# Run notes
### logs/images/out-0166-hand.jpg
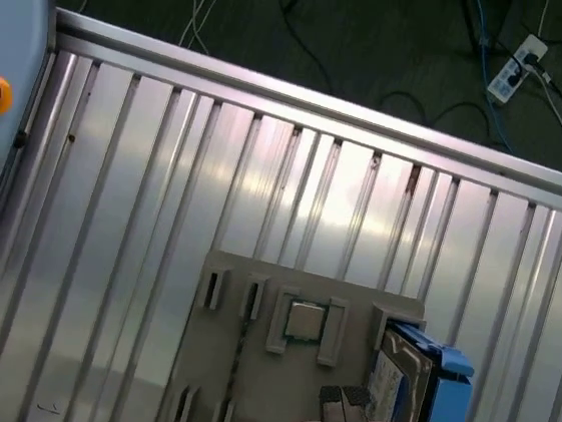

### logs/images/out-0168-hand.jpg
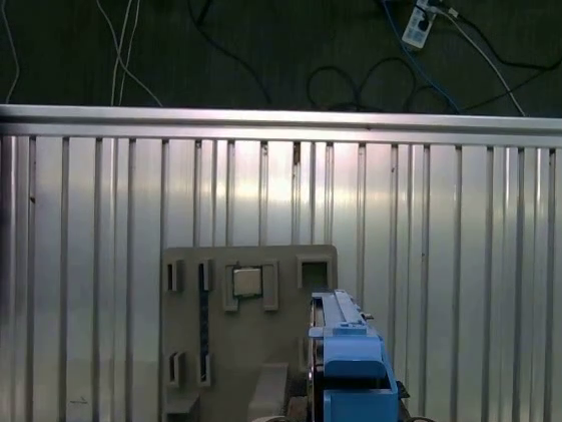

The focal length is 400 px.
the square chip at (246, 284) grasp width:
3 centimetres
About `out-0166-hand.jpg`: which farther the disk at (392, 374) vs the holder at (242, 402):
The holder
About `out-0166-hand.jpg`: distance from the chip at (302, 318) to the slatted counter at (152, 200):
18 centimetres
